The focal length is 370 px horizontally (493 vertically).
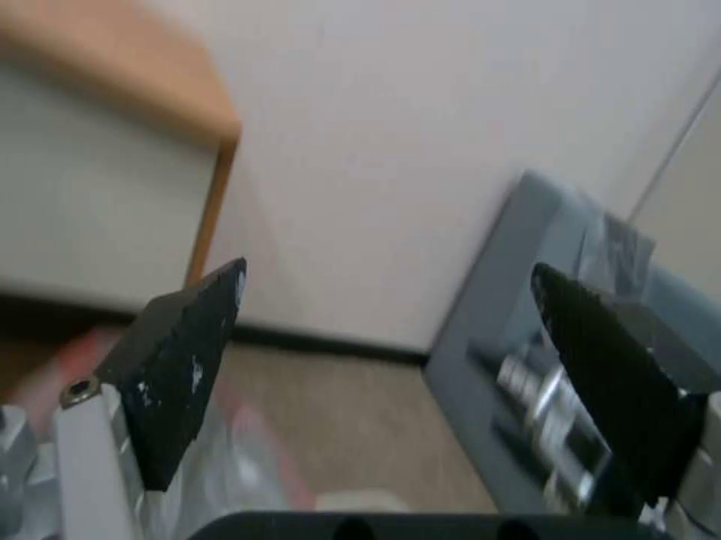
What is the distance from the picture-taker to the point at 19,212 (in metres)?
0.26

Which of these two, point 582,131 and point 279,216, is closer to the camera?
point 279,216

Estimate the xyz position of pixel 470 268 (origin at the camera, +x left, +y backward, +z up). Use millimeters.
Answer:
(-316, -1065, -2)

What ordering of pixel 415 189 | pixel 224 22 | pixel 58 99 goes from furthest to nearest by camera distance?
pixel 415 189 → pixel 224 22 → pixel 58 99

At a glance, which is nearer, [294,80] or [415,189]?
[294,80]

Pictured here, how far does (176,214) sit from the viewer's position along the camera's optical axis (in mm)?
316

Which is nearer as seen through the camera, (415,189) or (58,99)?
(58,99)

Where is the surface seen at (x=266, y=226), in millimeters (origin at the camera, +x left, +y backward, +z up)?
(188, -724, 61)

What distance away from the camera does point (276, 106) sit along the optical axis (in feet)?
2.10

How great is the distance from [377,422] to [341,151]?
0.47 m

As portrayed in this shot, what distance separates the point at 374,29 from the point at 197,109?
47.7 cm

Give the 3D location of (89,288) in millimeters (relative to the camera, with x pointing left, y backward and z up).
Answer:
(232, -309, -13)

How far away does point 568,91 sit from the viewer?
0.96 m

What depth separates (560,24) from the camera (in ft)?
2.80

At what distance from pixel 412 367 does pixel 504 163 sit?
509 millimetres

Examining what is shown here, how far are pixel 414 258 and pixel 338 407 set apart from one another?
33.6cm

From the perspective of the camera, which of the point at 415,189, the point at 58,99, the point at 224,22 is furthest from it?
the point at 415,189

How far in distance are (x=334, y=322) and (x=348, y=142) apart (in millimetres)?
337

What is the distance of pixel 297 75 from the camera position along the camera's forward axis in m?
0.64

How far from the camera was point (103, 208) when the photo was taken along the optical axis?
0.943 feet

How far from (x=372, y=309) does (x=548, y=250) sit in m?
0.46

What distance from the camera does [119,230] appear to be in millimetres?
300

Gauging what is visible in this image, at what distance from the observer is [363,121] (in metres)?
0.73
